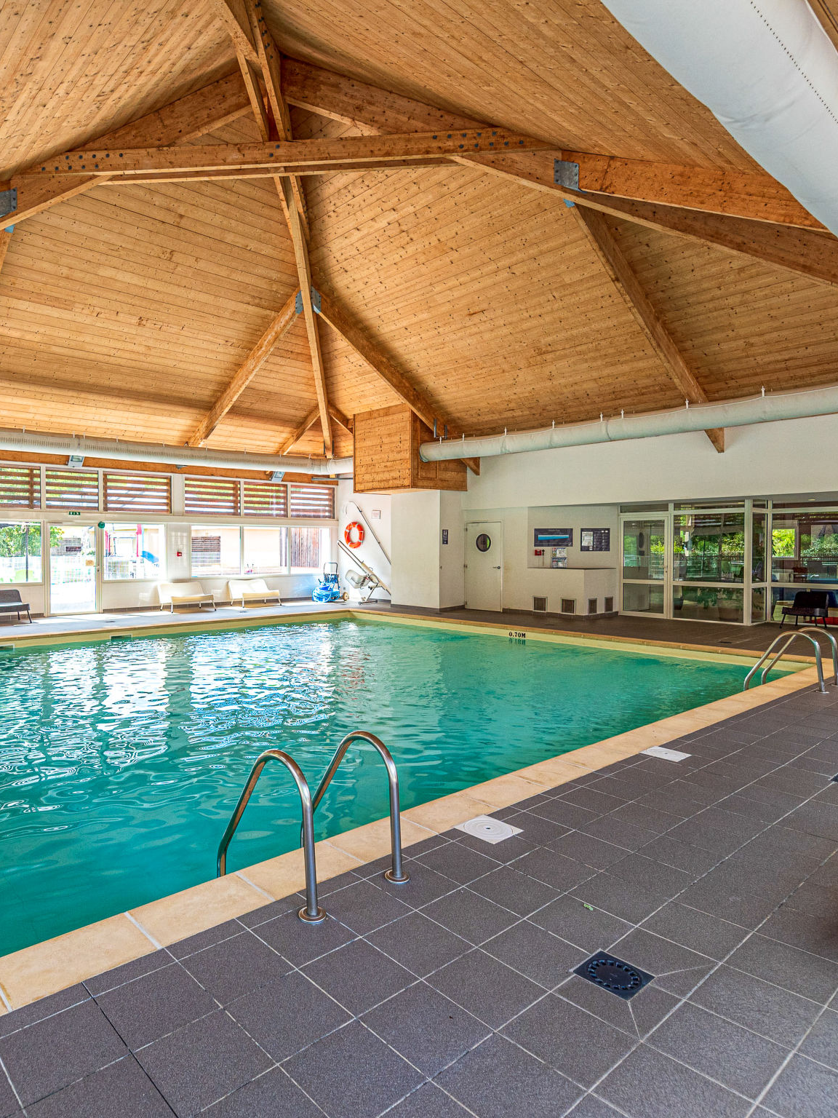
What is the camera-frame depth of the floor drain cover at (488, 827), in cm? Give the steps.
Edge pixels: (455, 827), (521, 832)
Physical size across the line of sight ≈ 31.4 cm
Apparent size = √((521 - 455)² + (832 - 827)²) = 66 px
Focal length ≈ 680 px
Depth = focal length × physical size / apparent size = 680 × 31.4 / 66 = 323.5 cm
